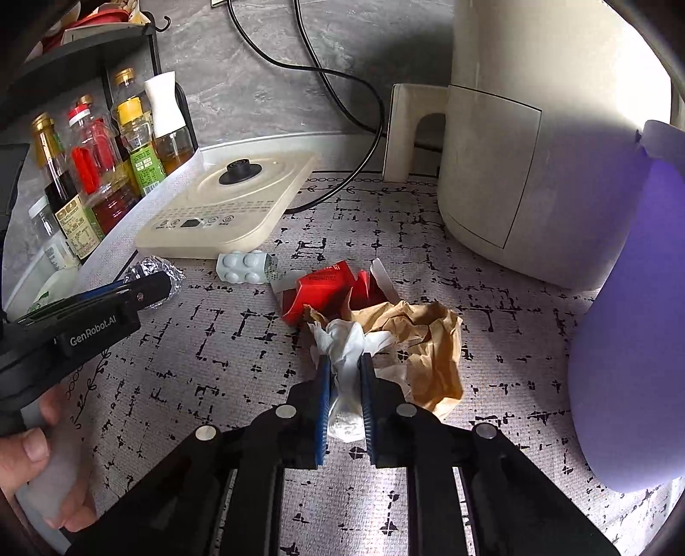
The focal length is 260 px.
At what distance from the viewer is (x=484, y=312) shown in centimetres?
16.9

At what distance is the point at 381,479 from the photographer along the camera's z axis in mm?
104

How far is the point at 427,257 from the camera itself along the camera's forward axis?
205 millimetres

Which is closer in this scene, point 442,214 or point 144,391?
point 144,391

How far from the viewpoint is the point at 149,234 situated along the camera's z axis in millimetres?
220

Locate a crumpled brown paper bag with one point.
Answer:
(424, 338)

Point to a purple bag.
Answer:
(634, 342)

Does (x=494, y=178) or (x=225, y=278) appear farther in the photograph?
(x=225, y=278)

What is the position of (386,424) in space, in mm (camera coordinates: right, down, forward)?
(13, 40, 72)

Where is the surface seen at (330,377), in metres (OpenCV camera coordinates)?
(-0.005, 0.035, 0.105)

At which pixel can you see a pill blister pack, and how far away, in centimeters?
[242,266], 18.2 centimeters

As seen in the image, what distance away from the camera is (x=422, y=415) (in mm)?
73

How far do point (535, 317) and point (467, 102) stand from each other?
16.7cm

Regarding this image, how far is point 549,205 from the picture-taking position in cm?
13.0

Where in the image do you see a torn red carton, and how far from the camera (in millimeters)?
(321, 291), 152 millimeters

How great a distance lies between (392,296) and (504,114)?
146mm

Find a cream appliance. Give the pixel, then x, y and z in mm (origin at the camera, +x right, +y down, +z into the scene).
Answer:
(535, 150), at (121, -89, 112)

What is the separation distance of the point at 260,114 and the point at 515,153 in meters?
0.349

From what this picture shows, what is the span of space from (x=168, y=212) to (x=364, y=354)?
10.89 inches

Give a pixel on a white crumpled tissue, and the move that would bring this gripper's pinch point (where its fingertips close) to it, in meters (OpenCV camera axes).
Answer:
(345, 342), offset (0.000, -0.015, -0.016)

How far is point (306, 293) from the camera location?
152mm

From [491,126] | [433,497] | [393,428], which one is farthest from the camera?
[491,126]

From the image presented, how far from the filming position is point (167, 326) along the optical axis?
0.174 m
